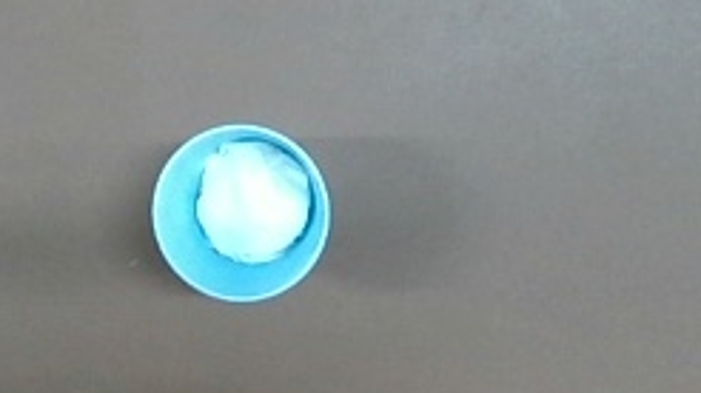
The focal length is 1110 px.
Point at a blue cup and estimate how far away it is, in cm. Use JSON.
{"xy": [215, 274], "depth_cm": 54.0}
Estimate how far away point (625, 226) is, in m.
0.55
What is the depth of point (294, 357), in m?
0.57
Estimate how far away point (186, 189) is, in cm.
55.0
